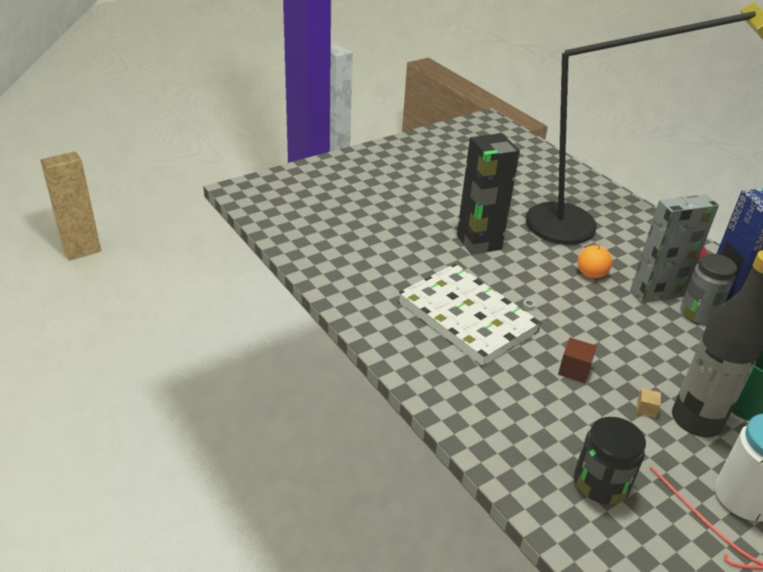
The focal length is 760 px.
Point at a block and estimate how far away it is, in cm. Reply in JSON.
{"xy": [577, 360], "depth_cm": 118.2}
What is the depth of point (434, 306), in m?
1.30
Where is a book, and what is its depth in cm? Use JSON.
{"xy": [469, 313], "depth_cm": 128.6}
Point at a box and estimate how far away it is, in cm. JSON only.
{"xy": [486, 192], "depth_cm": 137.6}
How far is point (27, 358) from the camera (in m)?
2.32
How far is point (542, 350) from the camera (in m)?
1.26
